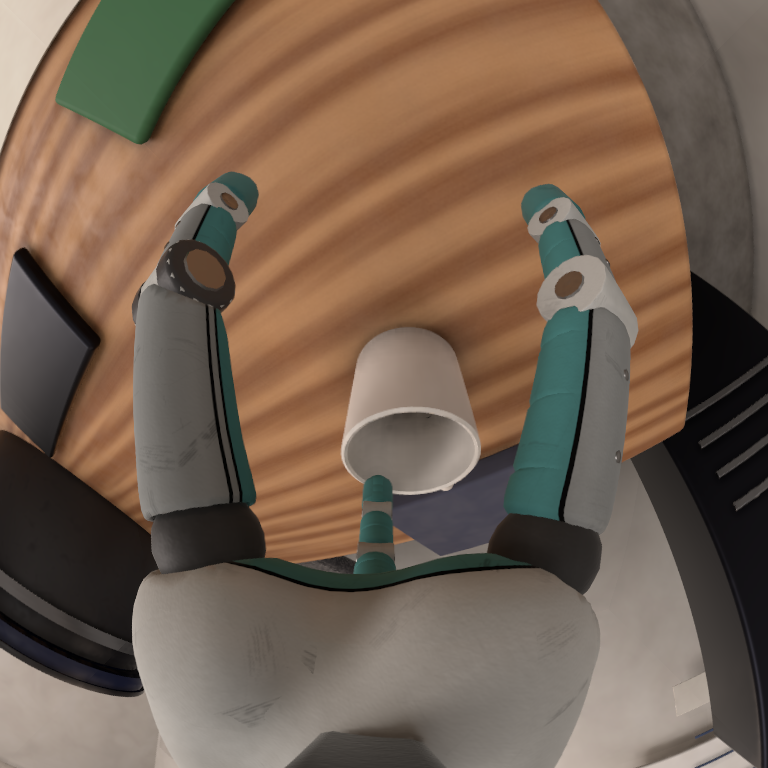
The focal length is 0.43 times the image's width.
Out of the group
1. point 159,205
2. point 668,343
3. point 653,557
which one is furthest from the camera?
point 653,557

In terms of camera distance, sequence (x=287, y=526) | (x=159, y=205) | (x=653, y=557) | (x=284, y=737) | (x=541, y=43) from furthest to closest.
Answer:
1. (x=653, y=557)
2. (x=287, y=526)
3. (x=159, y=205)
4. (x=541, y=43)
5. (x=284, y=737)

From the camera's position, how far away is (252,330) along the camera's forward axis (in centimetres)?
26.0

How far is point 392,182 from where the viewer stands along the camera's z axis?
0.614 ft

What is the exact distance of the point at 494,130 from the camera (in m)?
0.160

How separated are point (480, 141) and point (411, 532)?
436 millimetres

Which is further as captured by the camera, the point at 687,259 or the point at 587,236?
the point at 687,259

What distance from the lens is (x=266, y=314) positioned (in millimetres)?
251

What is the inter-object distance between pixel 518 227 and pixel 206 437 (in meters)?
0.230

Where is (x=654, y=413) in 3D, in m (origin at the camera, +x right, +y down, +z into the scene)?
(0.333, 0.036, 0.313)

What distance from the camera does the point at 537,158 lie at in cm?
16.8

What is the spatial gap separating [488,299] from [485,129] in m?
0.125

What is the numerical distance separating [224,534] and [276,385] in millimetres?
271

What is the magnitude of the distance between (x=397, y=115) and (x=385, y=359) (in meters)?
0.163

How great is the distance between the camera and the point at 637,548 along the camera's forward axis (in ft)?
3.357

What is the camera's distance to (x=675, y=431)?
1.100ft

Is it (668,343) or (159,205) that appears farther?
(668,343)

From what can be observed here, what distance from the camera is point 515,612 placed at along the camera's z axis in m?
0.027

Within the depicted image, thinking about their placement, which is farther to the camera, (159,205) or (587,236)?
(159,205)

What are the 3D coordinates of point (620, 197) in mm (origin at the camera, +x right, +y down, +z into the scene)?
(175, -138, 175)

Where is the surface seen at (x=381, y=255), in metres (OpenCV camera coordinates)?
(-0.002, -0.090, 0.220)

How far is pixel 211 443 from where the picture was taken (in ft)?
0.143

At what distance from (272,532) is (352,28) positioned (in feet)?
2.077
